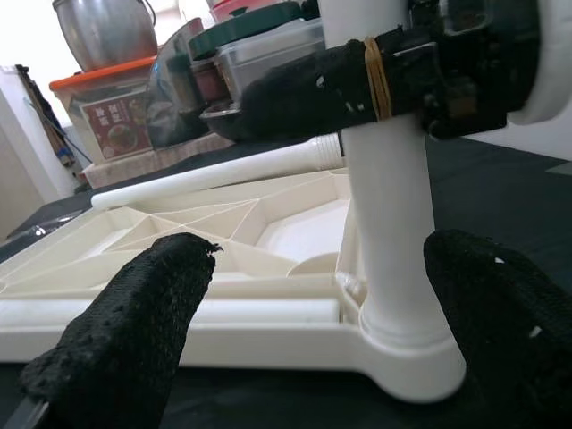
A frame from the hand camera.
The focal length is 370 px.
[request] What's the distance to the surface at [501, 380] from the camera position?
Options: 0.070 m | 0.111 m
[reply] 0.070 m
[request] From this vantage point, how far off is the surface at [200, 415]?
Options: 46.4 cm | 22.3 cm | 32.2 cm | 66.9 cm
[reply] 22.3 cm
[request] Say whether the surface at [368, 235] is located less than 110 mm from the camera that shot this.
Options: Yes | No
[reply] No
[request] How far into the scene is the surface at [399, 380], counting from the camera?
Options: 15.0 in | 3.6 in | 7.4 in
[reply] 7.4 in
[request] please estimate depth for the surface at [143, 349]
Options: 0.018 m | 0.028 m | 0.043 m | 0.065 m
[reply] 0.065 m
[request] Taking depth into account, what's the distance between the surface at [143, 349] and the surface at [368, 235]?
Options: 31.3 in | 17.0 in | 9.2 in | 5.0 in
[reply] 5.0 in
